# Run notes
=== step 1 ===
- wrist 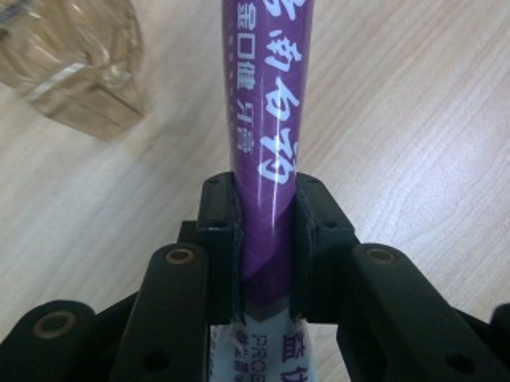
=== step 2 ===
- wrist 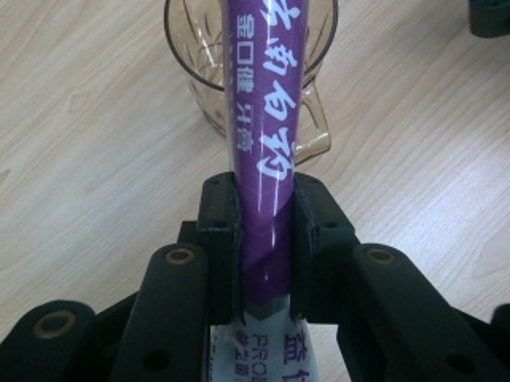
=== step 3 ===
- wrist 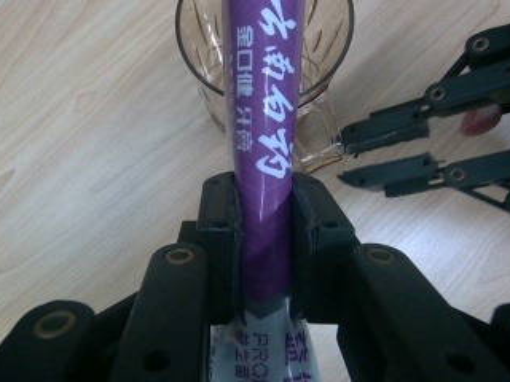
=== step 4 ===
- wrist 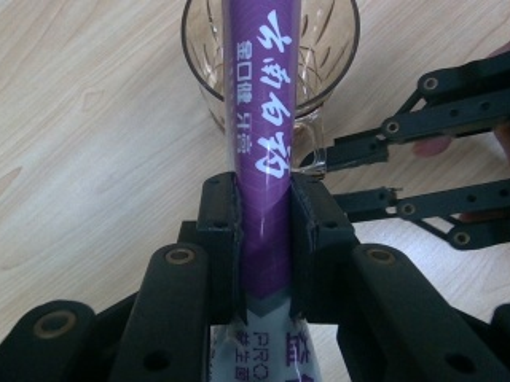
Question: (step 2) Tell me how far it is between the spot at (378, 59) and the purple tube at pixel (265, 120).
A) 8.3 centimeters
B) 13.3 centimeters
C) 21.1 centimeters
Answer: C

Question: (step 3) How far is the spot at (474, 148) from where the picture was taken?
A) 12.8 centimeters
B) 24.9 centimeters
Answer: B

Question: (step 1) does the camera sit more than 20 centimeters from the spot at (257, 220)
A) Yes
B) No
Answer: B

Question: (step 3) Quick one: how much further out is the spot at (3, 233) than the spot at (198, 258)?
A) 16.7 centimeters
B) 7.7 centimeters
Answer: A

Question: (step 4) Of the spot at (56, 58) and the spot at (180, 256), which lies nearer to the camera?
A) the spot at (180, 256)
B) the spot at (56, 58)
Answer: A

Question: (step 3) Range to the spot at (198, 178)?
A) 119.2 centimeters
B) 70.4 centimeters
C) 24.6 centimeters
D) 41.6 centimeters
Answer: C

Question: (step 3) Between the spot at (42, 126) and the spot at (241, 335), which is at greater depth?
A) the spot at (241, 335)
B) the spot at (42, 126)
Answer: B

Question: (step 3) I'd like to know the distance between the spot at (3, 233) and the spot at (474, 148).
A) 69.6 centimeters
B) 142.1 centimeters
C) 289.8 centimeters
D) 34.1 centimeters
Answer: D

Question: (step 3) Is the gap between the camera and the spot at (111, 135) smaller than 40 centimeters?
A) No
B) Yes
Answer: B

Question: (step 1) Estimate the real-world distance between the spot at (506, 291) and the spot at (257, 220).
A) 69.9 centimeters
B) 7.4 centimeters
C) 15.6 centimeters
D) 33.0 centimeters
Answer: C

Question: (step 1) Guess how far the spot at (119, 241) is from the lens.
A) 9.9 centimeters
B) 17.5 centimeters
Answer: B

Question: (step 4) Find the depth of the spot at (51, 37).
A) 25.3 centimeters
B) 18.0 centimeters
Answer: A

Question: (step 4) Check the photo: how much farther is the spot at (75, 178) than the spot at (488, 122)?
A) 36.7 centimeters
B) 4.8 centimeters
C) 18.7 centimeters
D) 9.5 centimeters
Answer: D

